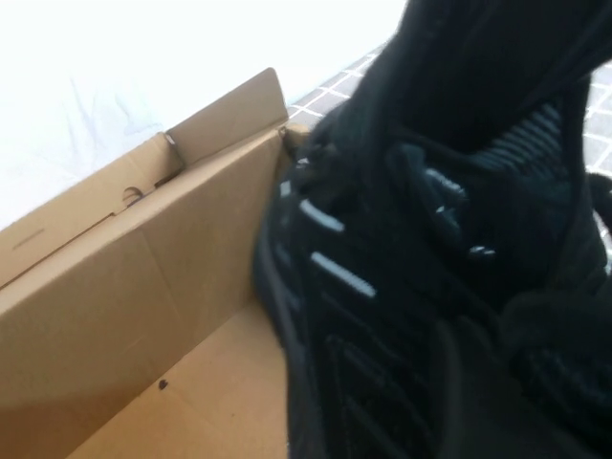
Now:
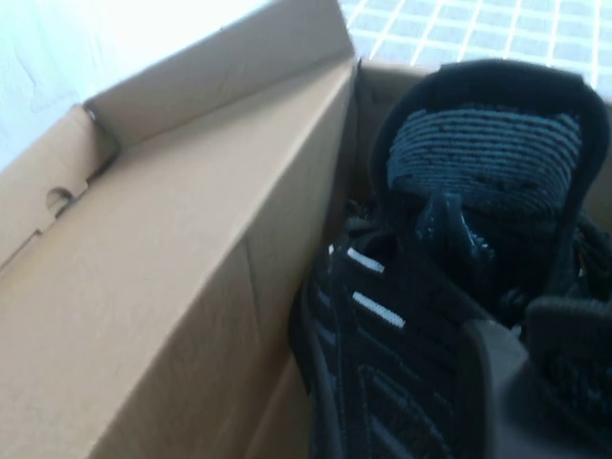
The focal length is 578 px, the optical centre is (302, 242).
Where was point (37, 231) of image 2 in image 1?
[112, 213]
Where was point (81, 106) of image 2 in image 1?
[163, 133]
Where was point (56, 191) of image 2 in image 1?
[132, 189]
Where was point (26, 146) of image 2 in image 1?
[117, 157]
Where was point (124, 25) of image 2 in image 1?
[209, 79]
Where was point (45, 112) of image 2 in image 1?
[135, 136]
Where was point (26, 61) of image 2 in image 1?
[125, 102]
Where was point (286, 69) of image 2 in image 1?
[261, 125]
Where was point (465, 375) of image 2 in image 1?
on the gripper
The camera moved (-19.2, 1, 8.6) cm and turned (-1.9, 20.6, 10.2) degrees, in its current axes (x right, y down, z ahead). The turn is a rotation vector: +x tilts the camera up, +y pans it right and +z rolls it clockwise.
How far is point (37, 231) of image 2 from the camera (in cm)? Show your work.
In image 1: (112, 213)
Lens distortion: small
With the camera's turn undone = (112, 213) rotated by (1.9, -20.6, -10.2) degrees = (-167, 248)
Disparity in x = -167 - 37 = -204 px
Pixels from centre = -167 - 302 = -469 px
Depth = (focal length * move right - pixels from centre * move ahead) / disparity = (578 * (-19.2) - (-469) * 8.6) / (-204) = (-11097.6 - (-4033.4)) / (-204) = -7064.2 / (-204) = 34.6 cm
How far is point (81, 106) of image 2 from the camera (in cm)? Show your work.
In image 1: (163, 133)
Lens distortion: small
With the camera's turn undone = (163, 133) rotated by (1.9, -20.6, -10.2) degrees = (-115, 144)
Disparity in x = -115 - 81 = -196 px
Pixels from centre = -115 - 302 = -417 px
Depth = (focal length * move right - pixels from centre * move ahead) / disparity = (578 * (-19.2) - (-417) * 8.6) / (-196) = (-11097.6 - (-3586.2)) / (-196) = -7511.4 / (-196) = 38.3 cm
